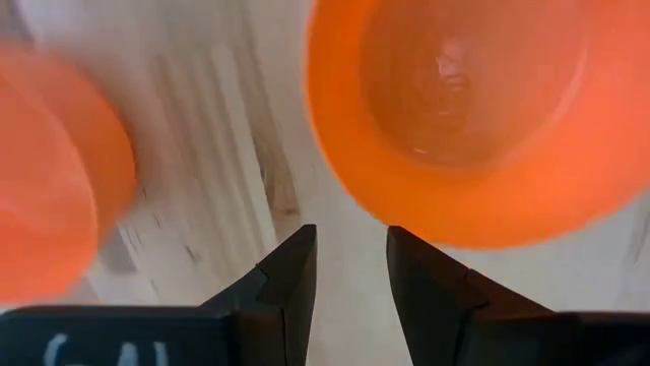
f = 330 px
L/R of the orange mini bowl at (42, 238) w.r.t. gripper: Left
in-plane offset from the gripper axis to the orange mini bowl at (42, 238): 163 mm left, 31 mm down
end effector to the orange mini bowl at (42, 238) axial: 57 mm
